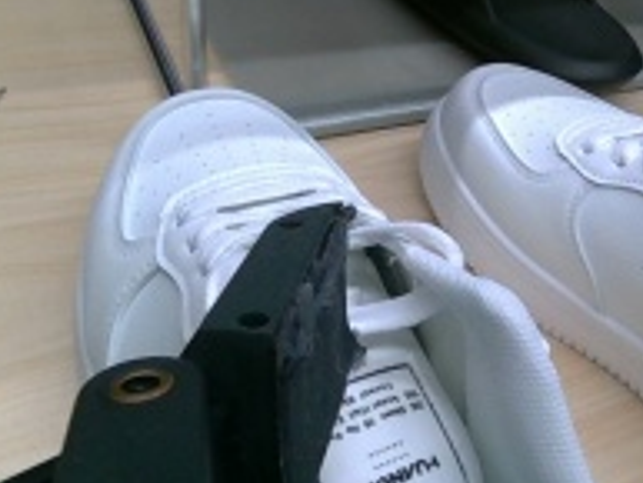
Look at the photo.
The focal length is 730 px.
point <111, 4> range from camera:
441 millimeters
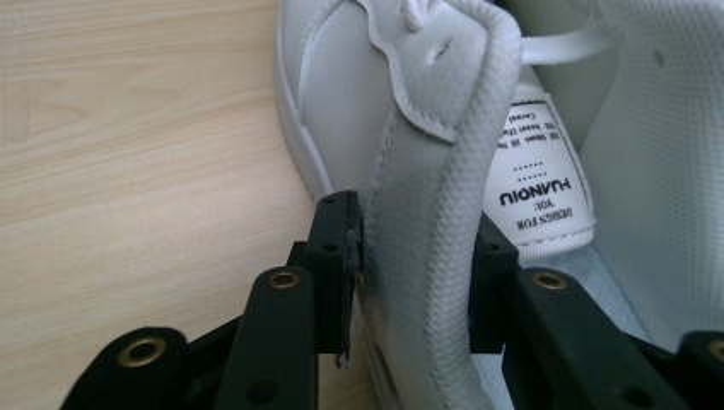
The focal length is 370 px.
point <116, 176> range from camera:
156 millimeters
